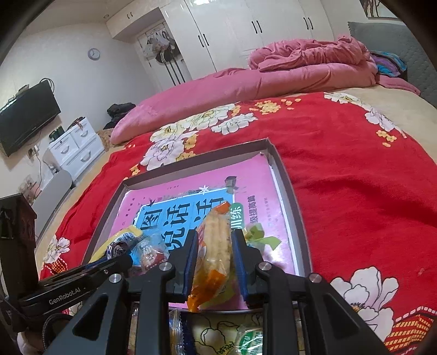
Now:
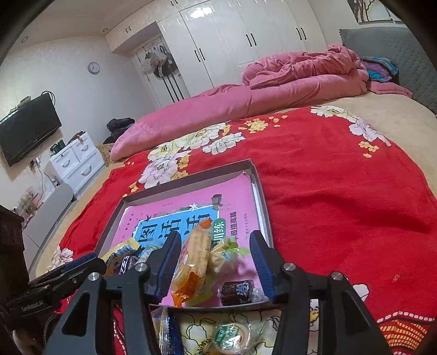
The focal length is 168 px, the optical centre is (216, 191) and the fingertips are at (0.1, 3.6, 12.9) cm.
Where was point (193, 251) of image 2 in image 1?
[212, 242]
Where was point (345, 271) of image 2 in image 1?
[376, 262]
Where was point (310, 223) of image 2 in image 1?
[338, 210]
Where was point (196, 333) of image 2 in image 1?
[213, 339]
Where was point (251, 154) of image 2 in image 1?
[266, 135]
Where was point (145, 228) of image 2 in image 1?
[148, 214]
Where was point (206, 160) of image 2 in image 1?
[216, 140]
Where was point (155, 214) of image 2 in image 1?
[159, 198]
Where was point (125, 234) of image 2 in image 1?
[125, 221]
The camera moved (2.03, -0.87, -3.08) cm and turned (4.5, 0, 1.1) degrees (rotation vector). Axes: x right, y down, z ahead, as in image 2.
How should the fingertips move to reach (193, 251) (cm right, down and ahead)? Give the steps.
In image 1: (212, 242)
Lens distortion: small
Without the rotation = (212, 242) rotated by (-4.5, 0, -1.1) degrees = (213, 257)
Parallax in x = 213 - 193 = 20 px
Pixels from centre = 213 - 216 = -3 px
Depth = (focal length * move right - pixels from centre * move ahead) / parallax = (168 * 2.03 - (-3) * (-3.08)) / 20 = (341.04 - 9.24) / 20 = 331.8 / 20 = 16.6 cm
Right of the camera ~ -2.4 cm
Down from the camera ~ 6.2 cm
Offset = (right, down, depth) - fingertips = (-2.4, 6.2, 16.6) - (0.1, 3.6, 12.9) = (-2.5, 2.6, 3.7) cm
Is that point where the fingertips would close? no
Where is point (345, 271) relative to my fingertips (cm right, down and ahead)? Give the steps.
In image 1: (376, 262)
Lens distortion: too large to triangulate
Depth by eye ~ 11.4 cm
Right of the camera ~ 12.6 cm
Down from the camera ~ 7.8 cm
Offset = (right, down, depth) - fingertips = (12.6, 7.8, 11.4) - (0.1, 3.6, 12.9) = (12.5, 4.2, -1.5) cm
Is that point where the fingertips would close? no
